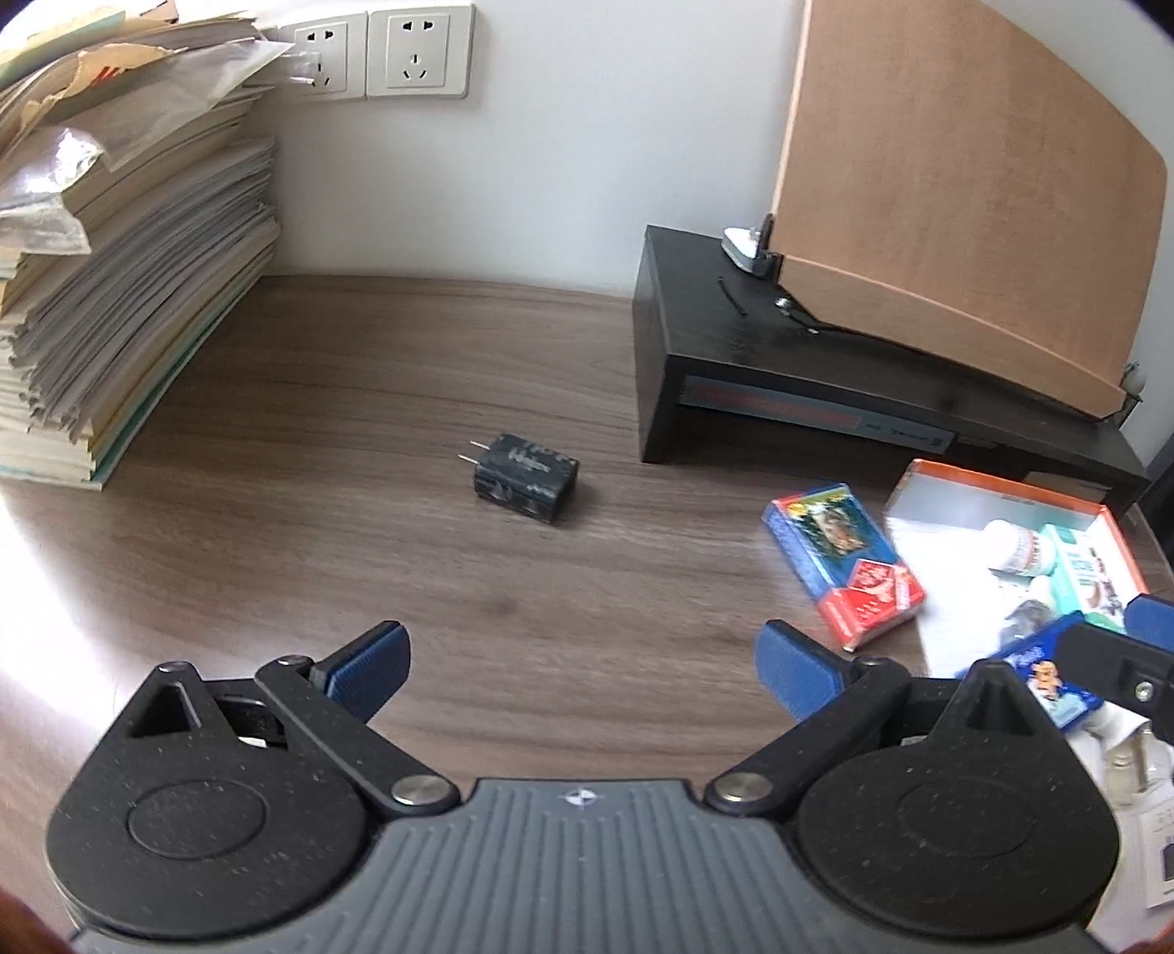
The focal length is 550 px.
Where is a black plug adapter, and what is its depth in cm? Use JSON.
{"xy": [524, 478], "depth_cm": 26.6}
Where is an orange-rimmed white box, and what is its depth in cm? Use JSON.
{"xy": [1004, 491], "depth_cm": 28.8}
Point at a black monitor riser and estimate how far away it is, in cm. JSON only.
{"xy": [846, 365], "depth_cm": 28.5}
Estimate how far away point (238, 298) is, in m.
0.394
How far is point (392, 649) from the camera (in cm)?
11.7
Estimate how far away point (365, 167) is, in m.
0.372
